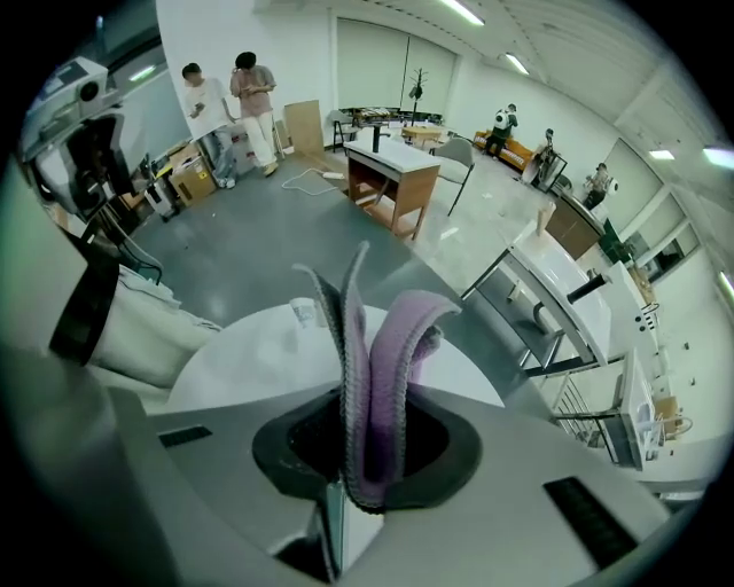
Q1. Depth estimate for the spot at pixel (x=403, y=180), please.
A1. Around 90.1 cm.

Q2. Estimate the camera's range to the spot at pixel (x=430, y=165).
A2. Around 91.6 cm.

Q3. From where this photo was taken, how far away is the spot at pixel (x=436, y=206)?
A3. Around 193.3 cm.

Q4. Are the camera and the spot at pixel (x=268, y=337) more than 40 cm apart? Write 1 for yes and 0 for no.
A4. 0

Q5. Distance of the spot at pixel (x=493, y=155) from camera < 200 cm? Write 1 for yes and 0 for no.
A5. 0

